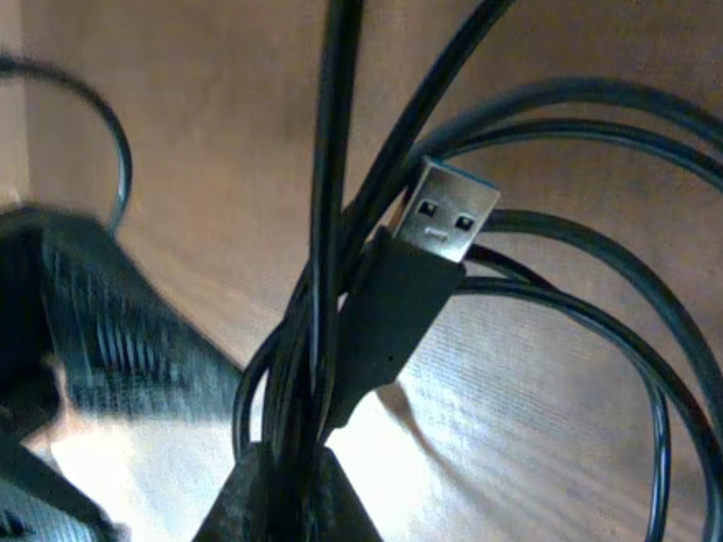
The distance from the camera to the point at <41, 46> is 56.3 cm.
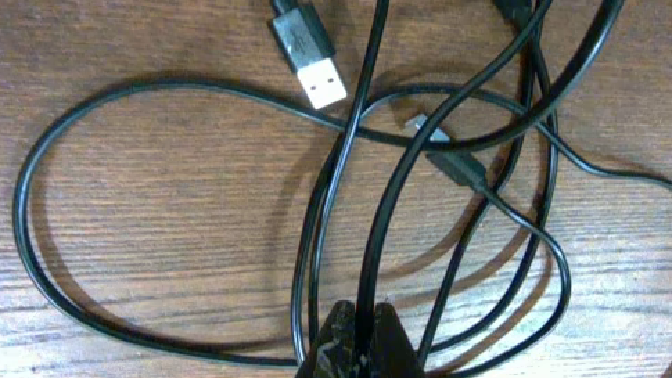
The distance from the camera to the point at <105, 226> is 14.8 cm.
